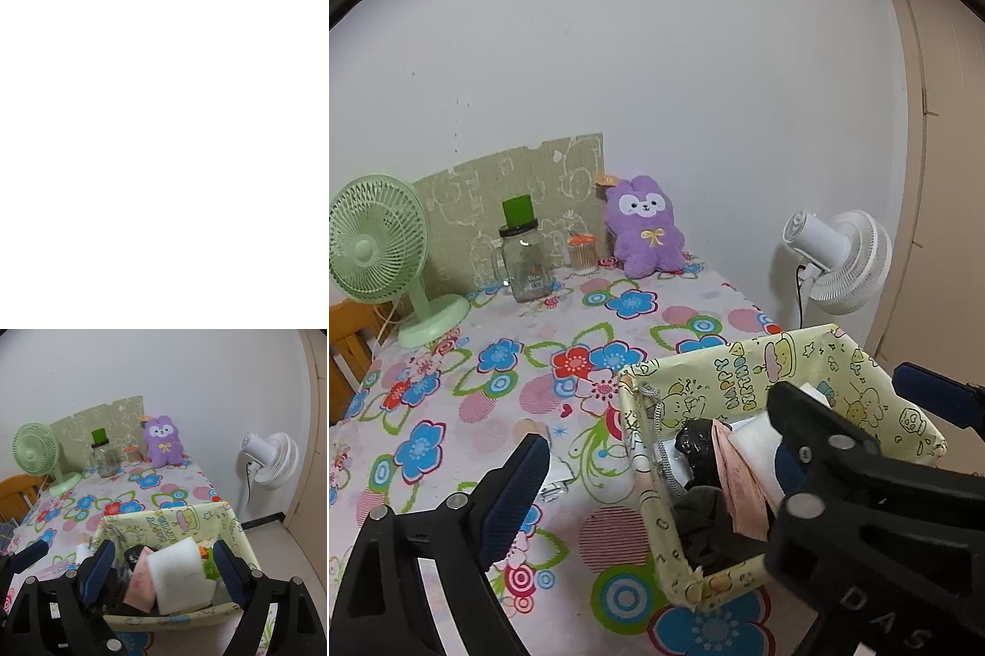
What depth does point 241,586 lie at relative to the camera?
0.200 feet

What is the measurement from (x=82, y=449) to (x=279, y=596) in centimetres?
77.8

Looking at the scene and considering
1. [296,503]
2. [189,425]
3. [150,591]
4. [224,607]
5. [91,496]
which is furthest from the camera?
[296,503]

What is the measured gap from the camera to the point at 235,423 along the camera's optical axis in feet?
2.138

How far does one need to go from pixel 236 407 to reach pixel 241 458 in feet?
0.927

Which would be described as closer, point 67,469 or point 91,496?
point 91,496

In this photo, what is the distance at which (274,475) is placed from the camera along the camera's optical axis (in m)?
0.513

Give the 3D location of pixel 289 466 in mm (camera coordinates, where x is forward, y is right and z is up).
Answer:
(455, 497, 112)

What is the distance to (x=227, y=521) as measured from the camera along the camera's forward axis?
206mm

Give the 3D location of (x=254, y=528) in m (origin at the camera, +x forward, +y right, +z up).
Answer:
(1.121, 0.769, -0.299)

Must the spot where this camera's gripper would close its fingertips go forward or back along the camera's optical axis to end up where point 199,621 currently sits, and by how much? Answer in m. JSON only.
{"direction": "back", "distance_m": 0.030}

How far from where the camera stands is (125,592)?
0.153 m

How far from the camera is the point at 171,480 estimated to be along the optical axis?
0.488 m

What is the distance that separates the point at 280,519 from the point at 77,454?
1.594 meters

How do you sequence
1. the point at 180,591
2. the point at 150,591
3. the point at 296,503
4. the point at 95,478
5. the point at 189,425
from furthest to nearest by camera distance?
the point at 296,503, the point at 189,425, the point at 95,478, the point at 150,591, the point at 180,591

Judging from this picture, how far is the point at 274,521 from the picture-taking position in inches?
44.67

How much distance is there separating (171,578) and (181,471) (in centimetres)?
41.4

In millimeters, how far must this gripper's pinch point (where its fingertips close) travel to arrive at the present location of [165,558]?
63

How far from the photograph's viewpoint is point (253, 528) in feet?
3.700

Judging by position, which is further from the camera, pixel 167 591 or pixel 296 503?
pixel 296 503

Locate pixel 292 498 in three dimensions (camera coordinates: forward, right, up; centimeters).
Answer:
(94.1, 105.2, -3.1)

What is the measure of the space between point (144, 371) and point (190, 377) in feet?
0.639

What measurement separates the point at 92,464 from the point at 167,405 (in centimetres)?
43.9

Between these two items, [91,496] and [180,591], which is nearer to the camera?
[180,591]

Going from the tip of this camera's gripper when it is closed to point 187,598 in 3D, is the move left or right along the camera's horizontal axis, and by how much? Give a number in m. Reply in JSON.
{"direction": "right", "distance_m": 0.024}

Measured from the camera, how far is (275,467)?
514 mm

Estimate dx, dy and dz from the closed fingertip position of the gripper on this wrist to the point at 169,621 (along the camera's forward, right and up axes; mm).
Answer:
(-30, 4, -64)
